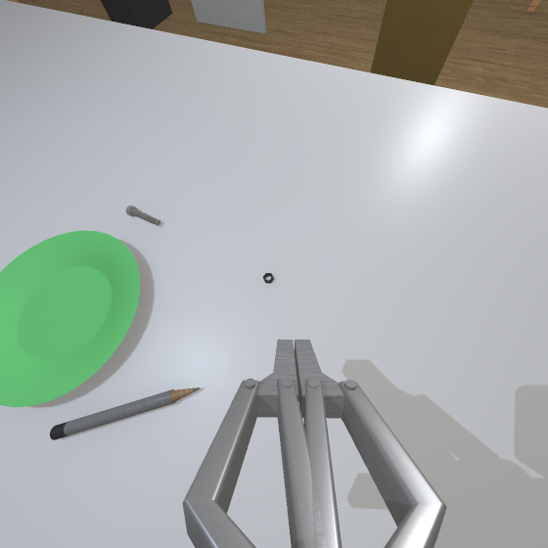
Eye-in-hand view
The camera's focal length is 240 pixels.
The forward distance from the fingertips along the approach axis to the marker @ <118, 413> is 4.0 centimeters.
The lateral shift required before the jaws line up with the nut @ <268, 281> is 1.8 centimeters left.
In the gripper's forward direction, the gap from the tips to the nut @ <268, 281> measures 11.2 centimeters.
The side offset from the fingertips to the plate @ <63, 314> works out to 23.2 centimeters left.
